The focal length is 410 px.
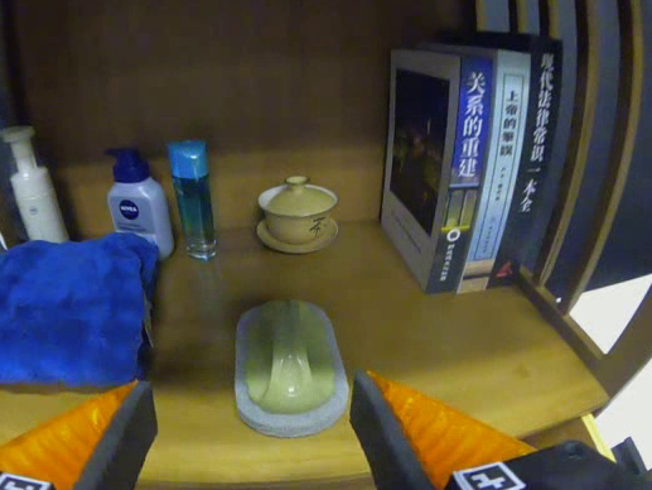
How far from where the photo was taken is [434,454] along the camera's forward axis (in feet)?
0.308

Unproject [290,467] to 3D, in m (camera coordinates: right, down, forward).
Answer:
(-0.014, 0.151, 0.210)

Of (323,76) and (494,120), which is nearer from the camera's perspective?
(494,120)

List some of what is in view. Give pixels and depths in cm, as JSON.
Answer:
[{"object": "wooden countertop", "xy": [442, 347], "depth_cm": 30.5}, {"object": "folded blue towel", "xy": [54, 312], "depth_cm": 24.0}, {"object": "white pump bottle", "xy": [35, 190], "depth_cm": 32.2}, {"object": "thin blue bottle", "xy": [193, 198], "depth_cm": 37.0}, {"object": "lidded tea cup", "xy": [298, 212], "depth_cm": 38.3}]

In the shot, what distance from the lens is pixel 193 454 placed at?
0.695 feet

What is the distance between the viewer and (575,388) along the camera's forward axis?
254 mm

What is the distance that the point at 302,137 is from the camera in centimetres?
42.4

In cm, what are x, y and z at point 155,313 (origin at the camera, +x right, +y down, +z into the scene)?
(-14.4, 7.0, 32.9)

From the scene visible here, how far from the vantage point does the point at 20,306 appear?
240mm

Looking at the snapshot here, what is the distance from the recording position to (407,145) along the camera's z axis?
1.243ft

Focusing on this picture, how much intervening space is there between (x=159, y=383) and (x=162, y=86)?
1.048 ft

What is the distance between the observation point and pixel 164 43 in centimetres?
33.9

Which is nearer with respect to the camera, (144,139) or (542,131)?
(542,131)

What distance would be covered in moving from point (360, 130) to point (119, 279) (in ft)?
0.984

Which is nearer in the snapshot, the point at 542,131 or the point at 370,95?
the point at 542,131

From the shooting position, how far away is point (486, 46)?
28.3 cm

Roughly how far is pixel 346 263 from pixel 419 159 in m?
0.136

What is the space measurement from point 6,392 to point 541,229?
45.8 centimetres
